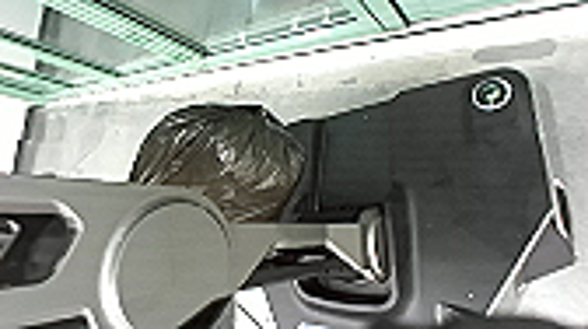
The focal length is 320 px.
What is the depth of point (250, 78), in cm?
125.4
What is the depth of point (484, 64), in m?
0.739
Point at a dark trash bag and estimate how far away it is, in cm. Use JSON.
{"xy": [218, 148], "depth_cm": 44.3}
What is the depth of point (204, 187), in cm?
44.9
